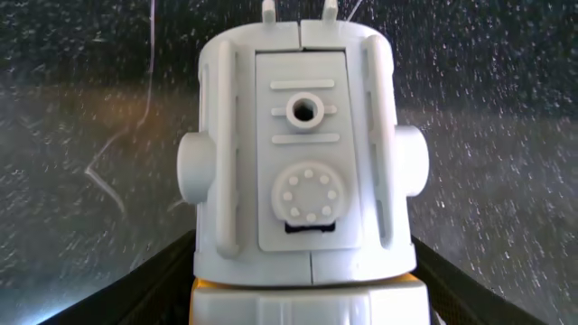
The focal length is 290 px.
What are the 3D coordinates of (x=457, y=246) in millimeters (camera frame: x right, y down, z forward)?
(75, 36, 125)

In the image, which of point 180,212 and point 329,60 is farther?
point 180,212

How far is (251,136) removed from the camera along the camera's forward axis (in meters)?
0.068

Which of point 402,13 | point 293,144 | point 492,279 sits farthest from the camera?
point 402,13

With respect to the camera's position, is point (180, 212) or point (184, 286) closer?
point (184, 286)

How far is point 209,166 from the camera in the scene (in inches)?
2.59

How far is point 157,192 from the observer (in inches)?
4.97

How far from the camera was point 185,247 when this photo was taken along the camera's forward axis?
76 millimetres

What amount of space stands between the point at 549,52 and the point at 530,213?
0.083 metres

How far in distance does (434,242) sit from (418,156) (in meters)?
0.075

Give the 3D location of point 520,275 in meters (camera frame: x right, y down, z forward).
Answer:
(0.101, 0.048, 0.123)

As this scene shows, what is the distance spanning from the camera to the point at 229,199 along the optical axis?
2.47 inches

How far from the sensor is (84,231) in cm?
12.2

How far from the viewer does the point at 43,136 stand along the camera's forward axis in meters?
0.130

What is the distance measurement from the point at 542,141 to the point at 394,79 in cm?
7.4

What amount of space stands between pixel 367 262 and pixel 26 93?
16.4 cm

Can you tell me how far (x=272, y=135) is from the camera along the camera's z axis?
6.7cm

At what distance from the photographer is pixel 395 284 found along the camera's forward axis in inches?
2.60

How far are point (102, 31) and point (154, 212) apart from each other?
0.307 ft

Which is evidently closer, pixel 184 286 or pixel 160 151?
pixel 184 286

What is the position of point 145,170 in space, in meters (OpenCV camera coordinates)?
(-0.060, 0.003, 0.128)

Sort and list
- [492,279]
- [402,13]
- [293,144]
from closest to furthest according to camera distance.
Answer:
1. [293,144]
2. [492,279]
3. [402,13]

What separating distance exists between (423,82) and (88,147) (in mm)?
158
